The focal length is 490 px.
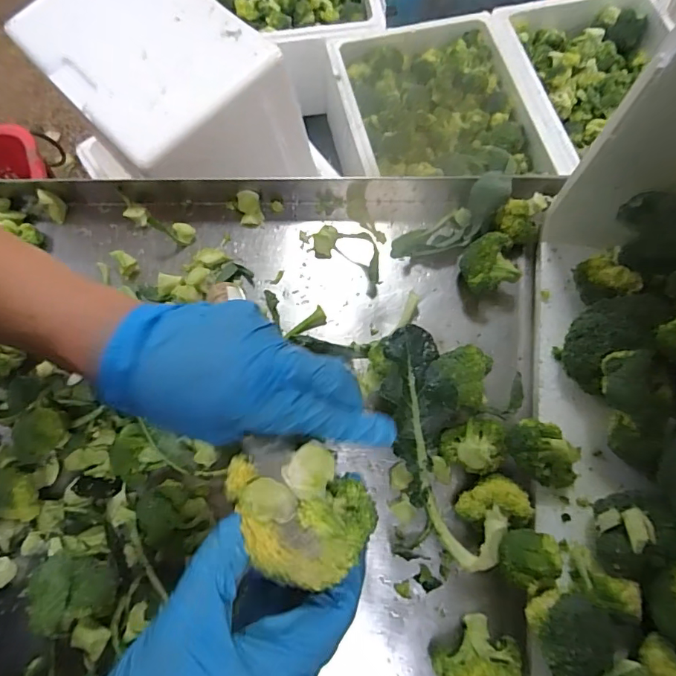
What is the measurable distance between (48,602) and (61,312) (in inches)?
8.30

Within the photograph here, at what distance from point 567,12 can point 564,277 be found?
1164mm

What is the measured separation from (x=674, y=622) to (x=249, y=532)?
0.984ft

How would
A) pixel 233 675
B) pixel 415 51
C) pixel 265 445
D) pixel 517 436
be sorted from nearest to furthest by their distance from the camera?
pixel 233 675 → pixel 265 445 → pixel 517 436 → pixel 415 51

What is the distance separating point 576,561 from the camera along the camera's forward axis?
0.364 meters

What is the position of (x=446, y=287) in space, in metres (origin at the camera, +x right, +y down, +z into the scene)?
(0.106, -0.050, 0.474)

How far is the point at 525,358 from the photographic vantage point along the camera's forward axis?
1.492 ft

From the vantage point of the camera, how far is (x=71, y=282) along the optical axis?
27.4 cm

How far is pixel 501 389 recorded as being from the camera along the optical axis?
0.452 metres

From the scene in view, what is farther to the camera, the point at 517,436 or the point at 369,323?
the point at 369,323

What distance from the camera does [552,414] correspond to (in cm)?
40.8

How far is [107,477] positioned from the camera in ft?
1.318

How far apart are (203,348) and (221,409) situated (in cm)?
3.3

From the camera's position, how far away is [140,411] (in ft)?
0.837

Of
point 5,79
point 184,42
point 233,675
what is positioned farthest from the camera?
point 5,79

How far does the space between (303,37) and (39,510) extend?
1.147m

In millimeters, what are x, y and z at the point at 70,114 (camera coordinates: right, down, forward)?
(-843, -703, 1503)

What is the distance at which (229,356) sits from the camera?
239 millimetres

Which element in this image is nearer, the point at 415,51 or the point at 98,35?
the point at 98,35

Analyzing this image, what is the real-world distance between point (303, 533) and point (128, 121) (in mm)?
651

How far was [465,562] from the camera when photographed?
370 mm

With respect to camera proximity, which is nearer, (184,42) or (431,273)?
(431,273)

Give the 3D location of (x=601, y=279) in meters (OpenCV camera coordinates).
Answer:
(0.218, -0.049, 0.405)
